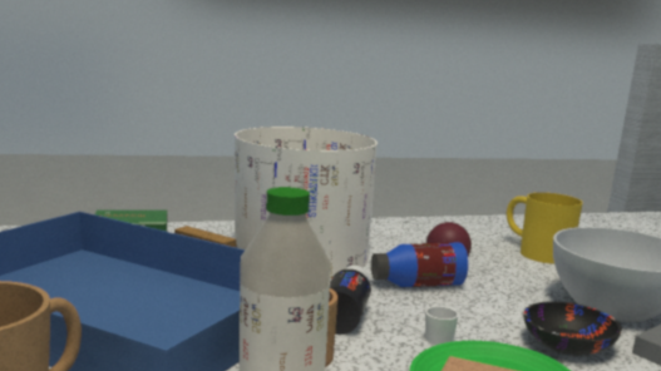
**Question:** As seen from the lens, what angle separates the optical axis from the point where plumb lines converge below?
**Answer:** approximately 77°

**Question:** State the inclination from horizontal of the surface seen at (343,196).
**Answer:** approximately 90°

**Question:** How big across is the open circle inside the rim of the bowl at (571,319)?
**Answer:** approximately 3.3 inches

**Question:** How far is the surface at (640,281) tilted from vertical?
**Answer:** approximately 7°

